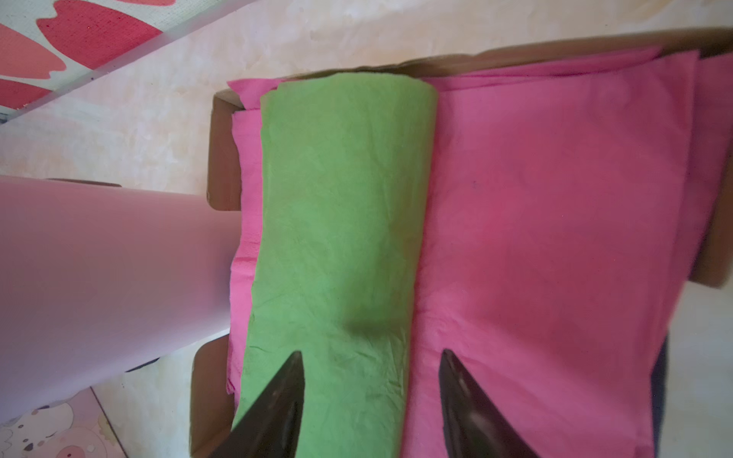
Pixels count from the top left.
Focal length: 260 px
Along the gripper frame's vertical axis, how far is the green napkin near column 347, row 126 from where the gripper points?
73 millimetres up.

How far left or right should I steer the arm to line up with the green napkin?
10 millimetres to the left.

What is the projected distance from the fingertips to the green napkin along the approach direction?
Roughly 47 millimetres.

